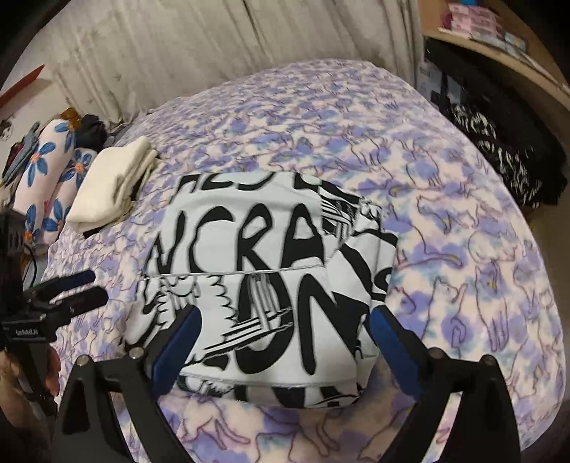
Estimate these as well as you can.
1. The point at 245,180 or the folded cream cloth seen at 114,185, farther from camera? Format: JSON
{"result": "folded cream cloth seen at 114,185"}
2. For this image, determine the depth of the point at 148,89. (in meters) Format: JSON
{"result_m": 0.981}
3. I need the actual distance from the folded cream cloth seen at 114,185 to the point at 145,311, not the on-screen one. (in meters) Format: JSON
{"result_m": 0.381}
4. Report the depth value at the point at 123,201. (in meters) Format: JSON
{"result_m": 0.430}
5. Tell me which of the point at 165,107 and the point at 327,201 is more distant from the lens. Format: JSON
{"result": "point at 165,107"}
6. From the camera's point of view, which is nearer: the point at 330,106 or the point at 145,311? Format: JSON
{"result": "point at 145,311"}
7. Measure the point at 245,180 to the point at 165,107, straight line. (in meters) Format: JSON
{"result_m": 1.244}
